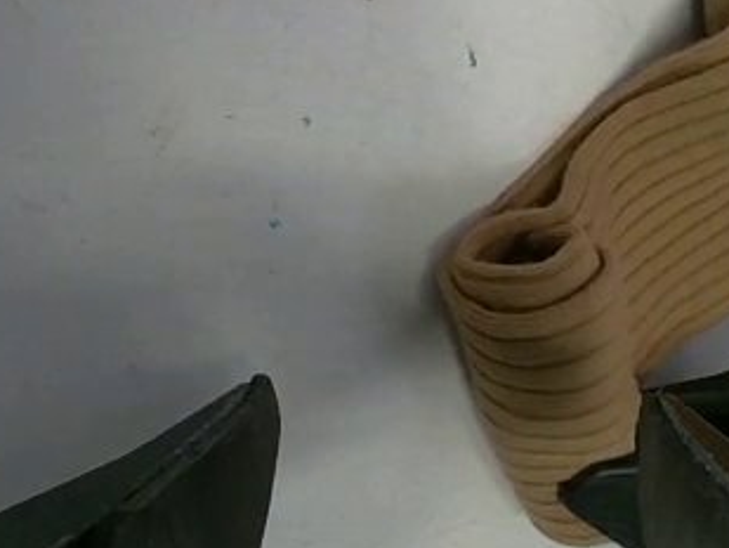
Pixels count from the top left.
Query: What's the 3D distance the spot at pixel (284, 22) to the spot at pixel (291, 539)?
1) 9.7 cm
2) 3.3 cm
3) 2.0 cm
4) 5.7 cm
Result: 1
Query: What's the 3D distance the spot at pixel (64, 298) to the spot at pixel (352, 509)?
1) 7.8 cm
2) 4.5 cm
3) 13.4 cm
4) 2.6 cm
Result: 1
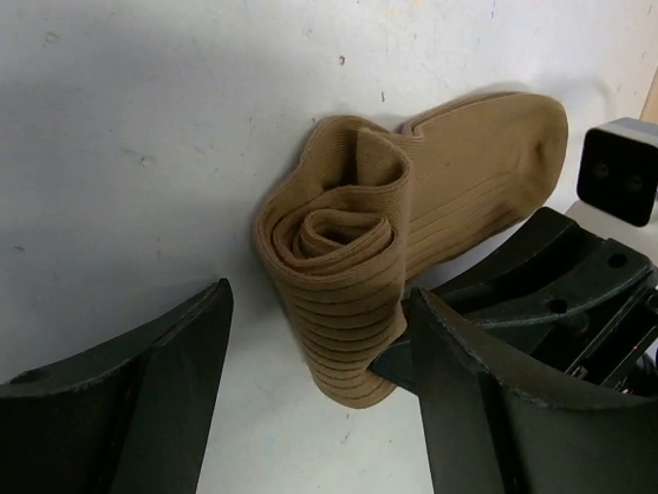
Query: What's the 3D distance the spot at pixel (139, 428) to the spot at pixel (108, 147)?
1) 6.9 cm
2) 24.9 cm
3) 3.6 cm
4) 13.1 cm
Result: 1
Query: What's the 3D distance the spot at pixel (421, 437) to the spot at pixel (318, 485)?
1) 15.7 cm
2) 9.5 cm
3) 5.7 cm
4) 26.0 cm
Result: 2
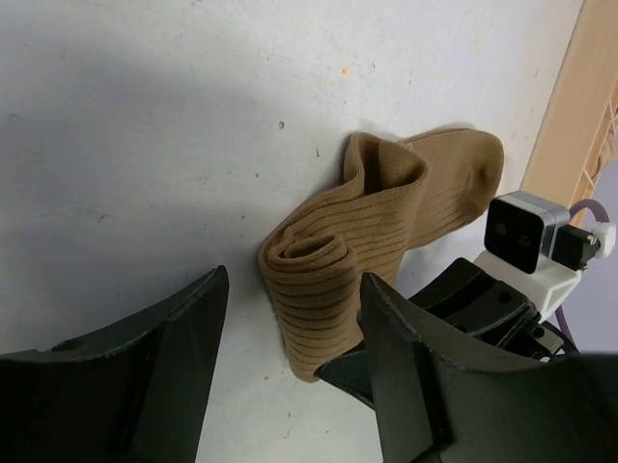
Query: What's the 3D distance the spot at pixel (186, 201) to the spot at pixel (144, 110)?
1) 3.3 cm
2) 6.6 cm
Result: 1
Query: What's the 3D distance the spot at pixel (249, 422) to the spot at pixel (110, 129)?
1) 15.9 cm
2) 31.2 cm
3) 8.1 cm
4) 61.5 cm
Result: 1
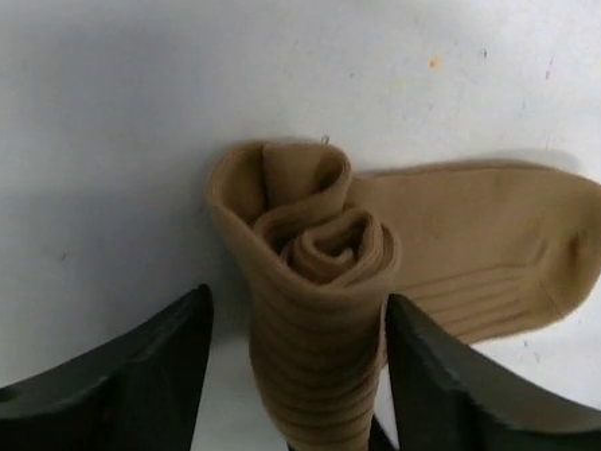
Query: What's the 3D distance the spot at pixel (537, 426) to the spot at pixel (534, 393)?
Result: 2.4 cm
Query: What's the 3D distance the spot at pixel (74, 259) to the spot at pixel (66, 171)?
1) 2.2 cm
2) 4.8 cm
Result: 1
